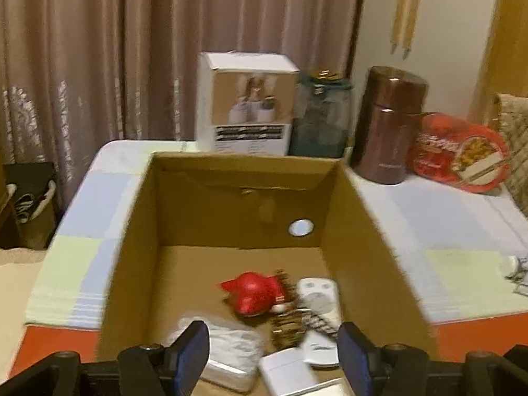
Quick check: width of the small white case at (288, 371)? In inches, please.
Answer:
About 1.7 in.
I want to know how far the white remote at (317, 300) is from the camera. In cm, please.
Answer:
About 41.0 cm.
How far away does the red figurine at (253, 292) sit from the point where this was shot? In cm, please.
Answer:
About 38.1 cm.
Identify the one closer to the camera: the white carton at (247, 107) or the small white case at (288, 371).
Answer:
The small white case.
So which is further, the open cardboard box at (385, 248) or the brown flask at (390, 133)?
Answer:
The brown flask.
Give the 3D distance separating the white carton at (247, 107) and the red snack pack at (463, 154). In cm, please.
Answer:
About 42.1 cm.
